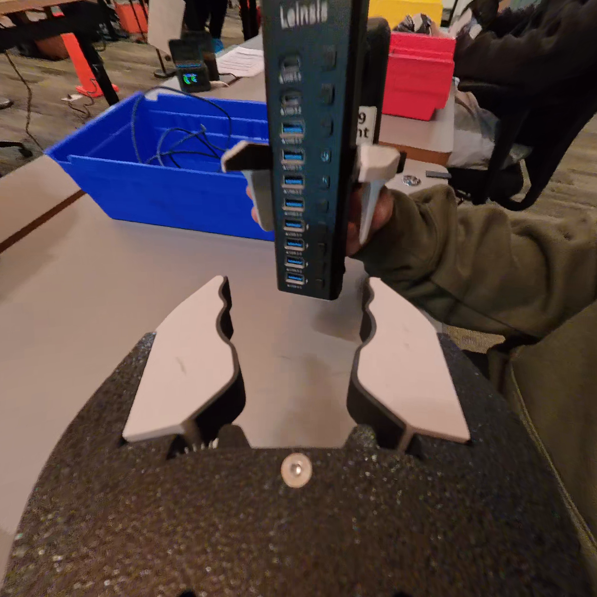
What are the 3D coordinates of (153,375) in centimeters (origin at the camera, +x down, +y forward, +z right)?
(2.2, 7.2, -4.2)

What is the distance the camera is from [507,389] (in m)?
0.248

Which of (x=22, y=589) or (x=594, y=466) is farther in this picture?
(x=594, y=466)

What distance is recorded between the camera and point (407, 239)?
0.775 ft

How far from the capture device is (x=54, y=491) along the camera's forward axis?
0.049 m

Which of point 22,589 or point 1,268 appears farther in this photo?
point 1,268

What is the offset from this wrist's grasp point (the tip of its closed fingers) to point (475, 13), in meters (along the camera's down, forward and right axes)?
(-0.821, 0.587, 0.517)

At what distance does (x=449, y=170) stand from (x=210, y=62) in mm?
793

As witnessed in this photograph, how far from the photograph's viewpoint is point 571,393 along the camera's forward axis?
196 millimetres

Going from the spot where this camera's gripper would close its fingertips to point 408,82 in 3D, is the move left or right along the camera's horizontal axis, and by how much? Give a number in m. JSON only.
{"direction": "right", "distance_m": 0.230}

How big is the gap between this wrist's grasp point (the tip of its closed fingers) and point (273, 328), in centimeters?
15.1

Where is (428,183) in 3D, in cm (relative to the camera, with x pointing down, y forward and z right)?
(-20.6, 45.1, 23.5)

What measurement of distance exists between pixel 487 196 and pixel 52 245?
45.32 inches

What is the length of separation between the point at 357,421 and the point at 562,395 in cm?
23.5

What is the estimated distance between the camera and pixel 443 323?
11.08 inches

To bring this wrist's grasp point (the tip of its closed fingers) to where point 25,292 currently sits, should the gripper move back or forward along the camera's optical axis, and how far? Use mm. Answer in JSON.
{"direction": "forward", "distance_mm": 166}

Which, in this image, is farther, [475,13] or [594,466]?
[475,13]

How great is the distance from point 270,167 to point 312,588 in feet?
0.570

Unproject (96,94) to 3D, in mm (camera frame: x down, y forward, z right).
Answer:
(-2016, 2474, -1992)

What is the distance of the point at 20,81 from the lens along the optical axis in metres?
2.669

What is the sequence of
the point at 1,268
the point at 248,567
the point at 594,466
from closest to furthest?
the point at 248,567, the point at 594,466, the point at 1,268

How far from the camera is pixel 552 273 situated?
0.229m

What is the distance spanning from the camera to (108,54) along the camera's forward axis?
328.6cm

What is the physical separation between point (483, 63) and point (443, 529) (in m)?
0.971

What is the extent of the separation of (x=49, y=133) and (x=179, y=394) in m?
3.116

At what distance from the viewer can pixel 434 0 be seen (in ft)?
3.141

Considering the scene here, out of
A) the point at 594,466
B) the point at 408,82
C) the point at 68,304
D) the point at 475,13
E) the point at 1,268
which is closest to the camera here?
the point at 594,466
